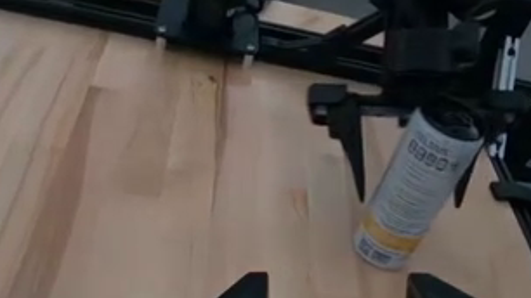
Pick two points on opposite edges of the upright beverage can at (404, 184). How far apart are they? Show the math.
Physical span ≈ 5.6 cm
Edges: (383, 174), (444, 204)
Span in the image = √((444 - 383)² + (204 - 174)²) = 68 px
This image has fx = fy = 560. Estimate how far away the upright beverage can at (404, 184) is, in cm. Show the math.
Depth = focal length × physical span / span in the image = 560 × 5.6 / 68 = 46.1 cm
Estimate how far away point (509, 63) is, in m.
0.71
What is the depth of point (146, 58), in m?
0.66
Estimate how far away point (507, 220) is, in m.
0.62
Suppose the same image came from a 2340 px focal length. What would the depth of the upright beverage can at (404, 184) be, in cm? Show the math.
Depth = focal length × physical span / span in the image = 2340 × 5.6 / 68 = 192.7 cm
